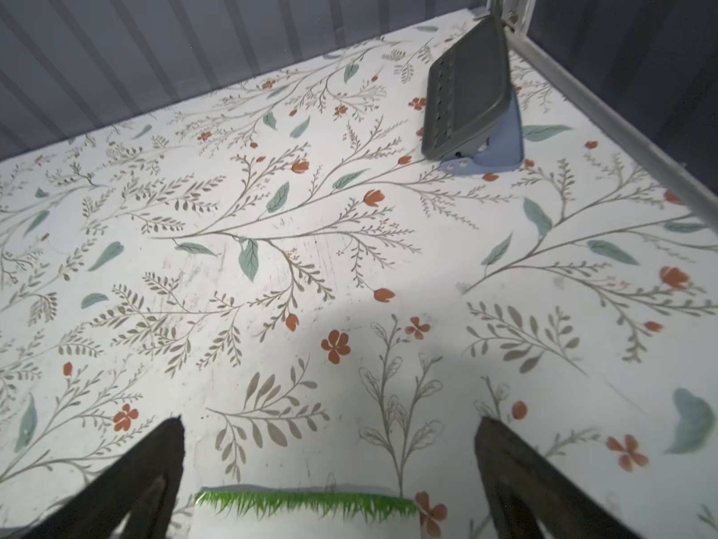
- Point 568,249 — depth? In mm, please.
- 184 mm.
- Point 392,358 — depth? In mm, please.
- 164 mm.
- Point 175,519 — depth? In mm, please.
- 138 mm.
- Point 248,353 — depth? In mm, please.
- 175 mm.
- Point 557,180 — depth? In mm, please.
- 211 mm.
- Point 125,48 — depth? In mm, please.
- 336 mm.
